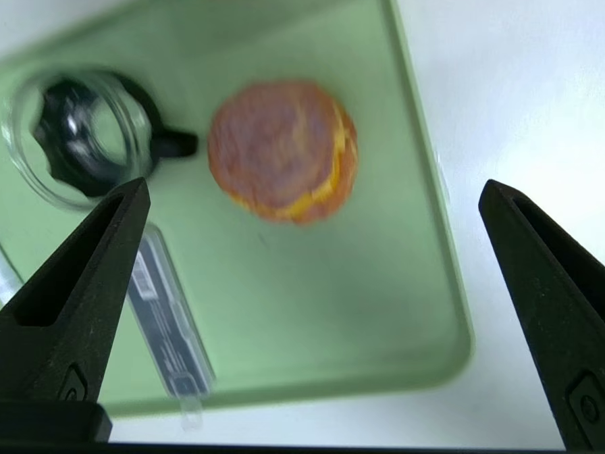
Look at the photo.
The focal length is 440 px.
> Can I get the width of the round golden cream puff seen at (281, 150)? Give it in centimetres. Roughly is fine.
7 cm
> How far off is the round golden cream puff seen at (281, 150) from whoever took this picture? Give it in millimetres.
203 mm
